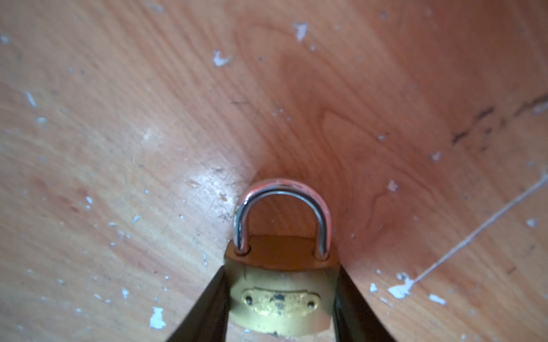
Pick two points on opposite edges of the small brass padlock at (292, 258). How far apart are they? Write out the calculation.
True span ≈ 4.7 cm
Endpoints: (227, 248), (339, 266)
Span in the image = √((339 − 227)² + (266 − 248)²) = 113 px
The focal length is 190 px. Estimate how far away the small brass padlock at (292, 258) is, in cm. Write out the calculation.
Distance = focal length × true span ÷ span in the image = 190 × 4.7 ÷ 113 = 7.9 cm
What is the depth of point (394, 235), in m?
0.087
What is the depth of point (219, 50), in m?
0.064
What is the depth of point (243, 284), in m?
0.077
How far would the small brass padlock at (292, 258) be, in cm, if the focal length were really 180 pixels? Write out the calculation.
Distance = focal length × true span ÷ span in the image = 180 × 4.7 ÷ 113 = 7.5 cm
